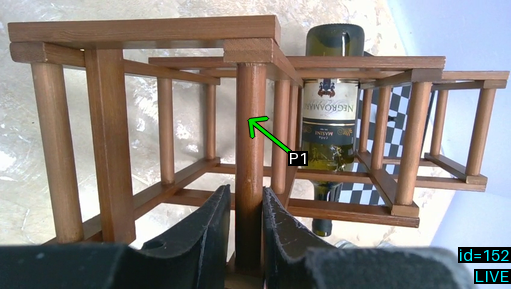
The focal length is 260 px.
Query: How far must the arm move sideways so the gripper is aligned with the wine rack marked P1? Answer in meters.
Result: Taken left-right from the claw, the wine rack marked P1 is located 0.004 metres right.
